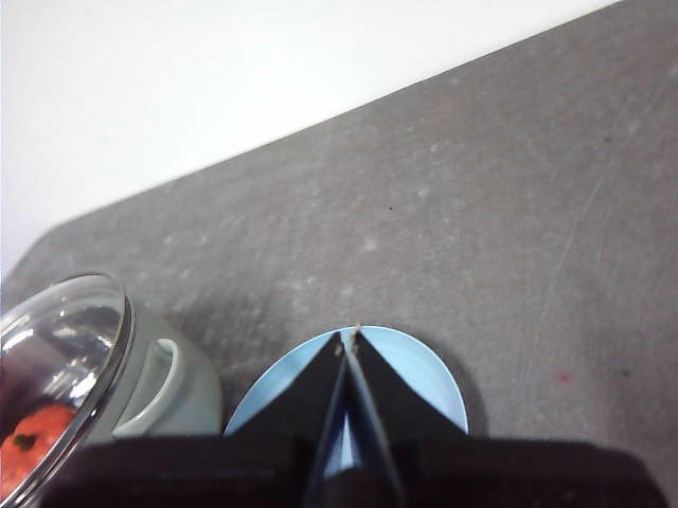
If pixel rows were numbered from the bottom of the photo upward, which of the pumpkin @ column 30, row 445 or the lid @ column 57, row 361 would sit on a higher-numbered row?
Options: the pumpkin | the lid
the lid
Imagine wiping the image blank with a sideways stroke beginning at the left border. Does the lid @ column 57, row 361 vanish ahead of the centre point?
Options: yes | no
yes
